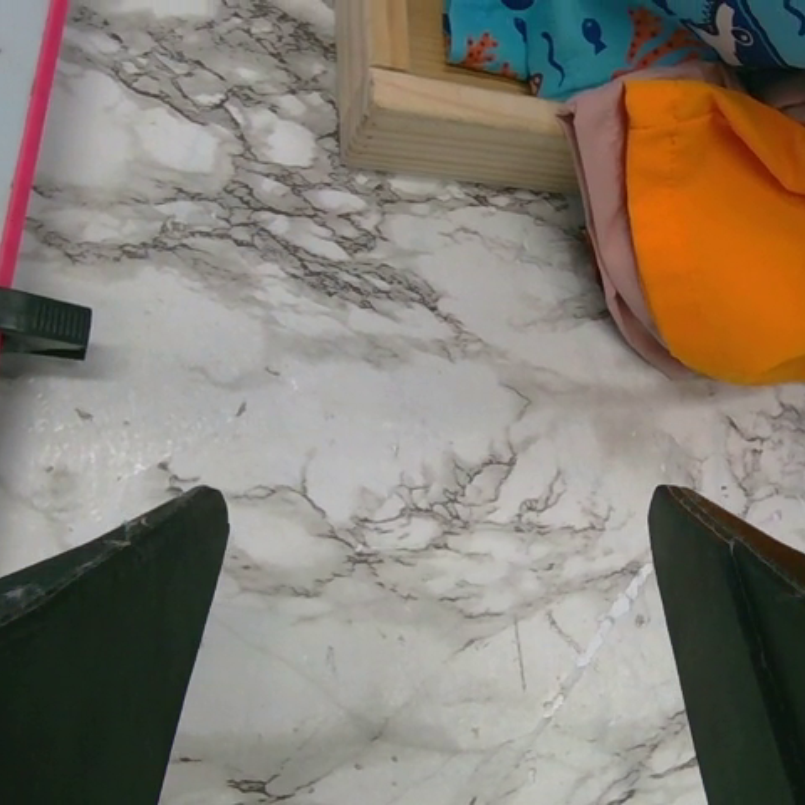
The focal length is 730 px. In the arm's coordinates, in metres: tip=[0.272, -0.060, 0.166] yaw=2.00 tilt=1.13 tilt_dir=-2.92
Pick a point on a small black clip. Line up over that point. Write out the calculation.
Small black clip: at (42, 326)
Going straight down, the gripper lands at: (300, 534)
Offset right in the image ≈ -0.091 m
Offset up in the image ≈ 0.059 m
Image right, in the arm's axes = (cos(yaw), sin(yaw)) = (cos(2.00), sin(2.00)) = (-0.416, 0.909)
Image up, in the arm's axes = (-sin(yaw), cos(yaw)) = (-0.909, -0.416)
Move = offset right * image right + offset up * image up = -0.091 * (-0.416, 0.909) + 0.059 * (-0.909, -0.416) = (-0.016, -0.107) m
Target = tip + move = (0.272, -0.060) + (-0.016, -0.107) = (0.256, -0.167) m
Length of the move = sqrt((-0.016)^2 + (-0.107)^2) = 0.108 m
Already lined up (within 0.02 m)? 0.108 >= 0.02, so no
